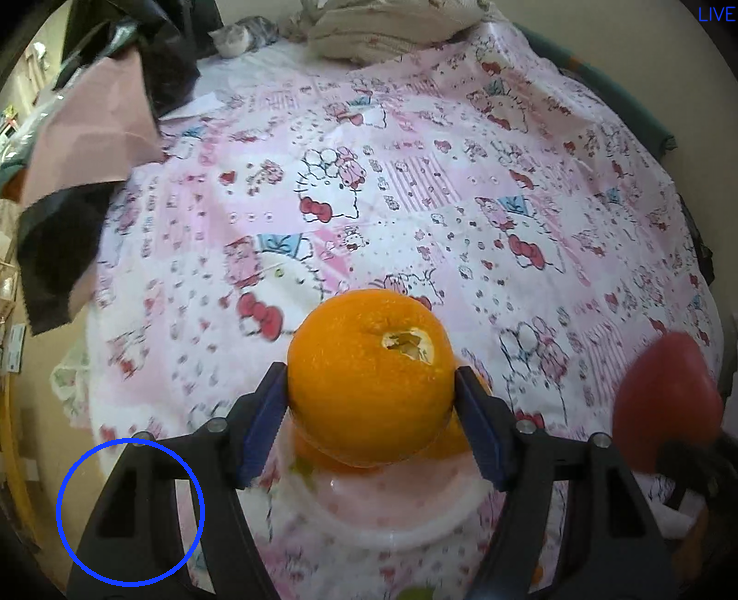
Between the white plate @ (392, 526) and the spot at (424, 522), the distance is 2.9 centimeters.
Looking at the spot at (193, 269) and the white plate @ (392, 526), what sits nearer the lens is the white plate @ (392, 526).
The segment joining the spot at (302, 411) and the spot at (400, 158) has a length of 38.9 centimeters.
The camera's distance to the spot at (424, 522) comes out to 18.7 centimeters.
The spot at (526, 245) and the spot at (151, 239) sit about 48.8 centimeters from each other.
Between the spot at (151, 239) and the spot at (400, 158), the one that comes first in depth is the spot at (151, 239).
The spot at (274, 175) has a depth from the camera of 34.9 centimeters.
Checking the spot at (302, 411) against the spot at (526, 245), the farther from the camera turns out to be the spot at (526, 245).
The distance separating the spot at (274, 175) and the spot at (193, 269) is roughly 16.8 centimeters.
